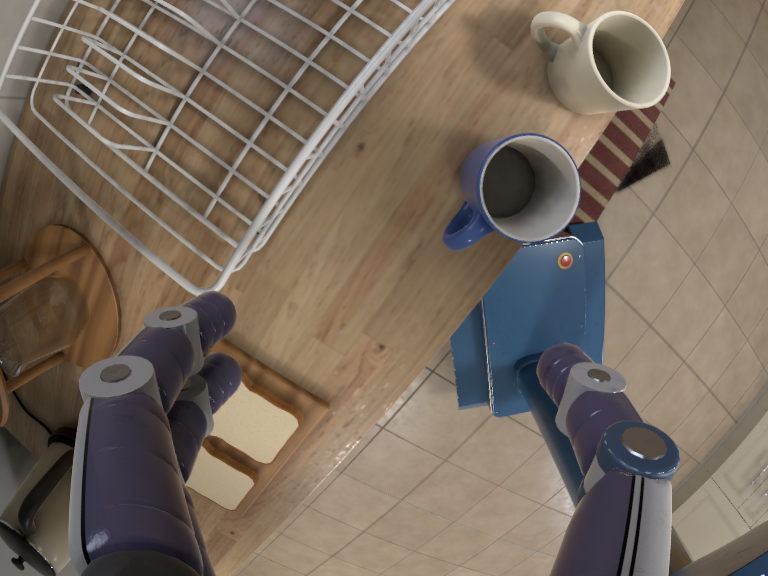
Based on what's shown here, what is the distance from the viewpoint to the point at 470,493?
1650 mm

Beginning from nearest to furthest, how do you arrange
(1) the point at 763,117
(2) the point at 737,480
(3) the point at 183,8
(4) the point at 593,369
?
(4) the point at 593,369, (3) the point at 183,8, (1) the point at 763,117, (2) the point at 737,480

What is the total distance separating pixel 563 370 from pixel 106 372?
0.12 meters

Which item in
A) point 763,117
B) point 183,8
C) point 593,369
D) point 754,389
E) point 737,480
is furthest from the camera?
point 754,389

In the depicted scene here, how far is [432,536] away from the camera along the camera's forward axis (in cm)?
176.5

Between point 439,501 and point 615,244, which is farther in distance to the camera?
point 439,501

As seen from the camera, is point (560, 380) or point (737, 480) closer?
point (560, 380)

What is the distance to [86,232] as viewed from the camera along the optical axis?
1.229 ft

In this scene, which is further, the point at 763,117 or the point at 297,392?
the point at 763,117

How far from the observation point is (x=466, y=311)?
0.39 meters

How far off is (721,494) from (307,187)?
2.43 m

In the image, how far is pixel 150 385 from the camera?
2.68 inches

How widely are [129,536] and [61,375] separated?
2.046 feet

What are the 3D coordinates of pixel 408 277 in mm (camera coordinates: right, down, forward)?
(24, -10, 381)

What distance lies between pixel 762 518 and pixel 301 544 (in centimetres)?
245.7

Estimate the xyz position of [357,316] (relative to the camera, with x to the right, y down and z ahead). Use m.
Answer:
(-0.027, 0.029, 0.395)

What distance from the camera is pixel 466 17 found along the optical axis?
299mm

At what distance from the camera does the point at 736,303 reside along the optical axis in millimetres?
1313

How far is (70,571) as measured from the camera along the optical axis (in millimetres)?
451

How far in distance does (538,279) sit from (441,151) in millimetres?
800

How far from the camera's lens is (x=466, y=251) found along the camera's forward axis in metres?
0.37

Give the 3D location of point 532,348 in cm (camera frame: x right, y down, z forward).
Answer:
(44.2, 18.0, 110.4)

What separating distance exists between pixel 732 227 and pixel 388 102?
1.73 meters
